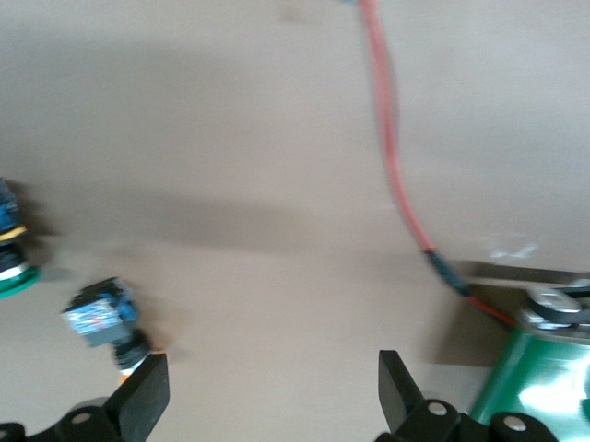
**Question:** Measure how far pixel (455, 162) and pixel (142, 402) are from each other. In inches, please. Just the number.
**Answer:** 9.5

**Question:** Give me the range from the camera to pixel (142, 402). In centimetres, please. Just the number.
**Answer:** 12.5

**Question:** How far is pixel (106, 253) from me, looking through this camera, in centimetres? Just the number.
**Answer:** 27.3

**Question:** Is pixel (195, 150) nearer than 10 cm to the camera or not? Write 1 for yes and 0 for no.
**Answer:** 0

